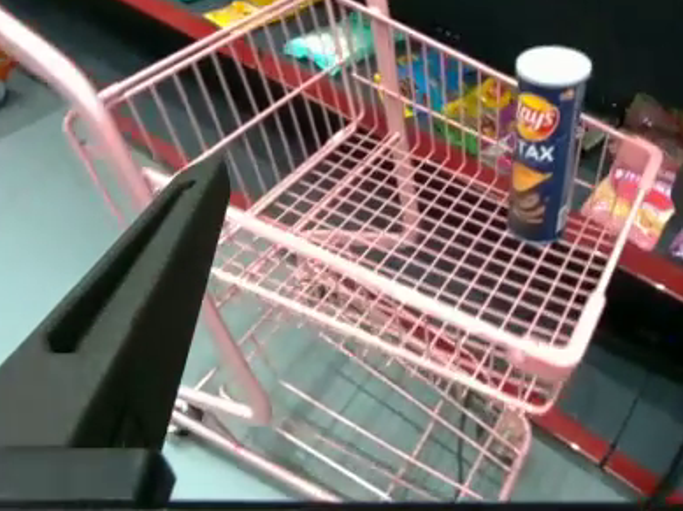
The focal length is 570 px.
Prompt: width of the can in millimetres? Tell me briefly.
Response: Measured across, the can comes to 57 millimeters.

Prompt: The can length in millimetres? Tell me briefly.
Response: The physical length of the can comes to roughly 212 millimeters.

